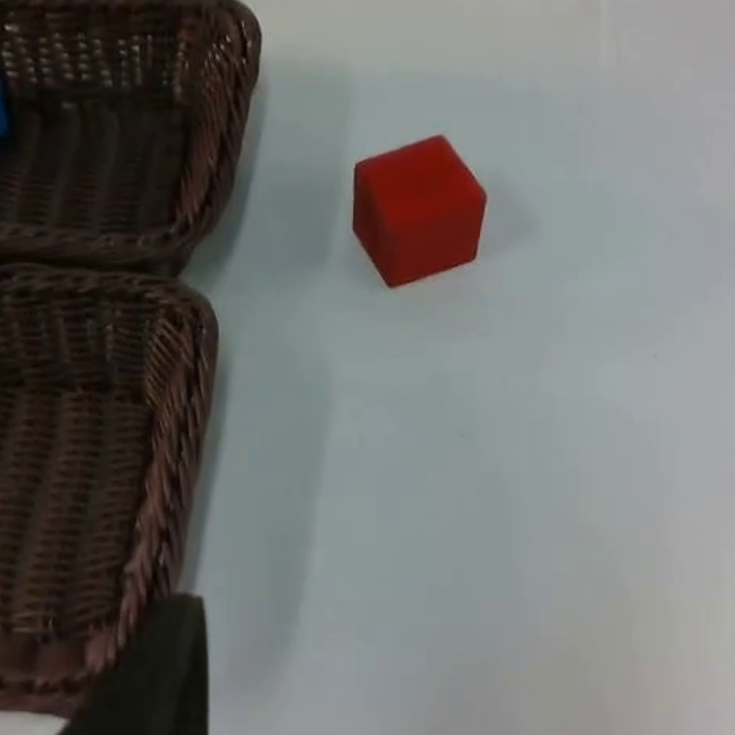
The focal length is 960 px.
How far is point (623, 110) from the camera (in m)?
0.556
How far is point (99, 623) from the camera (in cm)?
40.0
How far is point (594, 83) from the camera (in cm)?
57.1
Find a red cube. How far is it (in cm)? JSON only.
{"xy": [418, 200], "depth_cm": 46.8}
